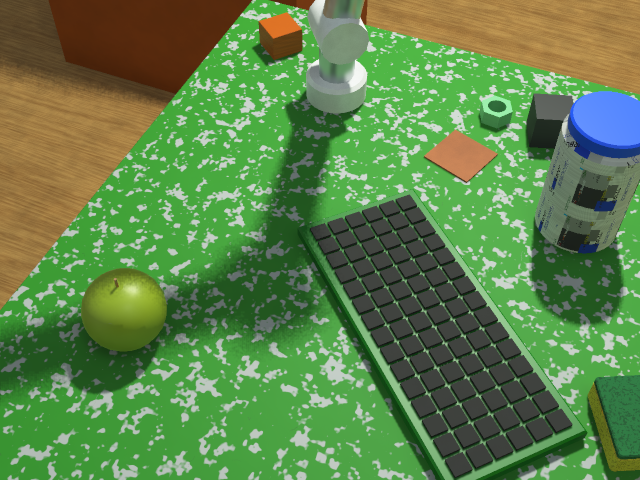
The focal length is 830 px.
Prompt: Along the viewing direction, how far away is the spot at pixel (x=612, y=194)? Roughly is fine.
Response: 75 centimeters

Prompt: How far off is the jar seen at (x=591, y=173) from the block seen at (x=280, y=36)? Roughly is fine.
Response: 43 centimeters

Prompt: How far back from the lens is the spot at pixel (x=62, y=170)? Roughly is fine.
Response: 189 centimeters

